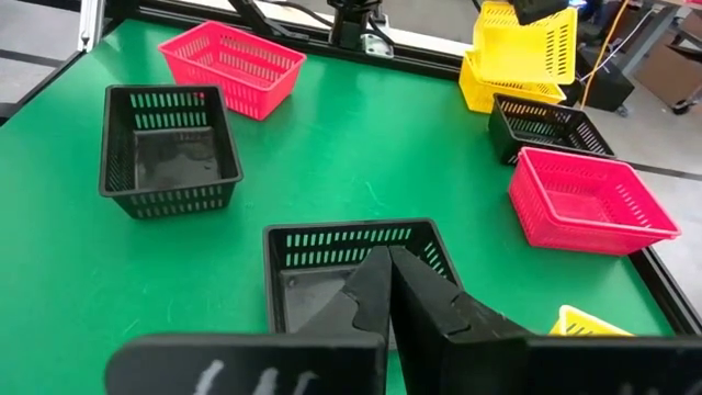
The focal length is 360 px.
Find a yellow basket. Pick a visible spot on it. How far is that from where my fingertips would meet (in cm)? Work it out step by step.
Where the fingertips would meet: pixel (387, 260), depth ≈ 10.9 cm
Yellow basket: pixel (528, 53), depth ≈ 58.1 cm
Forward = object depth - fingertip depth = 58.1 - 10.9 = 47.2 cm
Right of the fingertips ≈ 27.8 cm
Down from the fingertips ≈ -25.9 cm
Straight-line distance = sqrt(forward^2 + right^2 + down^2) = sqrt(47.2^2 + 27.8^2 + (-25.9)^2) = 60.6 cm
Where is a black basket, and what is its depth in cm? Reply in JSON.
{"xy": [171, 173], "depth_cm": 35.8}
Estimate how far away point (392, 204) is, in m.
0.40
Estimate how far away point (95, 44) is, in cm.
48.6
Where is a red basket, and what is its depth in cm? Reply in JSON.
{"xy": [588, 209], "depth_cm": 44.8}
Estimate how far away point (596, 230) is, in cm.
36.3
